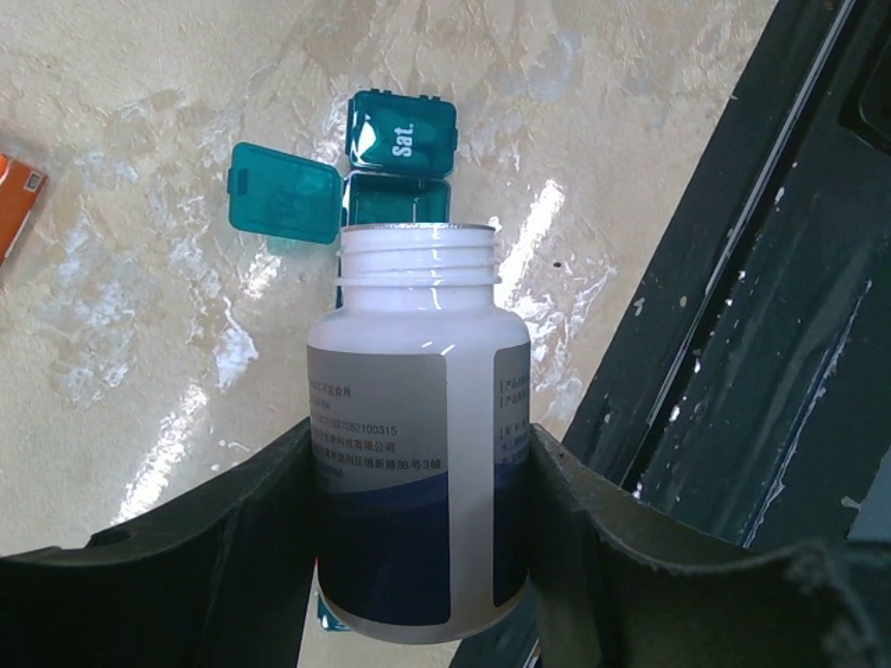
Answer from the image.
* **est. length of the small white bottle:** 8cm
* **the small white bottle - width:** 5cm
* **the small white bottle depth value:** 10cm
